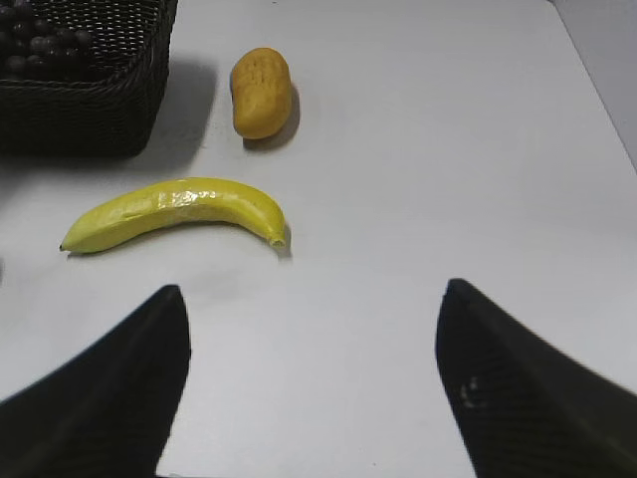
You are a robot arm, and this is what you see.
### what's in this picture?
A wrist-camera view of a white table with a yellow banana, an orange-yellow oblong fruit and a black basket holding dark round items.

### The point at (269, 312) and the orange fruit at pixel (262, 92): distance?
about 22.3 centimetres

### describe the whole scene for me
A white tabletop seen from above, with a banana and an orange-yellow oblong item on the left half and a black basket of dark round things in the top left corner. The right side of the table is mostly empty. Two dark, blurry gripper fingers reach in from the bottom corners.

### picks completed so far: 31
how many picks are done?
31 picks

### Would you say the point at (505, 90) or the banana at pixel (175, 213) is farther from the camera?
the point at (505, 90)

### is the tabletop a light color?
yes, it's white

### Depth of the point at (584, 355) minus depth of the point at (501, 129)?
about -15.5 centimetres

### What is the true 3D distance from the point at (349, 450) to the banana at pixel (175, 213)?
about 23.4 centimetres

